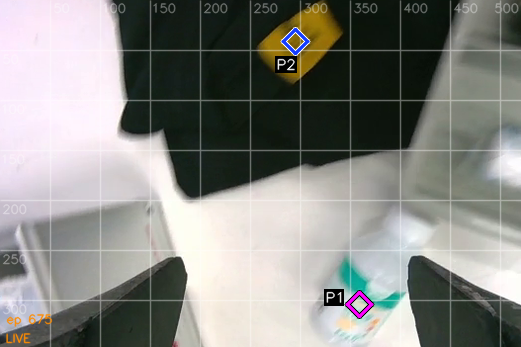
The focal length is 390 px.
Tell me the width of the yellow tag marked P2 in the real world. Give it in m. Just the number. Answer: 0.030
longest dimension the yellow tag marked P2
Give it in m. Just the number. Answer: 0.047
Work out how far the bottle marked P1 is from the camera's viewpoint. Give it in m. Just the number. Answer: 0.235
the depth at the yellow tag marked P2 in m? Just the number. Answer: 0.223
